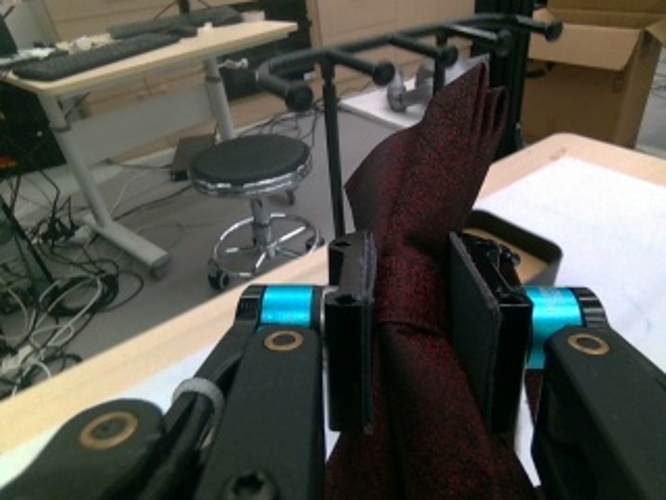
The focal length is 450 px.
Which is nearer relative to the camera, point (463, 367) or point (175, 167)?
point (463, 367)

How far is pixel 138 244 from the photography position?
157.9cm

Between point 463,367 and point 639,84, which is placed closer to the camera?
point 463,367

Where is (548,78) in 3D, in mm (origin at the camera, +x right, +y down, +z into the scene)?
(900, -718, 1817)

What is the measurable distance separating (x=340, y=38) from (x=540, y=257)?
2.691 m

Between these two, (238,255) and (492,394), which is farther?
(238,255)

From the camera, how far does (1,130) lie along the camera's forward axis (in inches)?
85.96

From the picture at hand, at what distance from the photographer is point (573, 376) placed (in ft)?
0.198

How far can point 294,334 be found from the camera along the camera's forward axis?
0.073 meters

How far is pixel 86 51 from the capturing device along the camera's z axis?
1.263 metres

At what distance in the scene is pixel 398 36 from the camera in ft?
0.845

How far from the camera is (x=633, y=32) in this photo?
1.498 m

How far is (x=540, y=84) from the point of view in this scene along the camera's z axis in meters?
1.860

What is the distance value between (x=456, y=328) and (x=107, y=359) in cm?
33.8

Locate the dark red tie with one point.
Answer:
(415, 219)

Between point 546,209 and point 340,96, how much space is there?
2610mm

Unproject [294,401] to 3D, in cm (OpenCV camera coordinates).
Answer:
(-0.5, 1.9, 5.9)
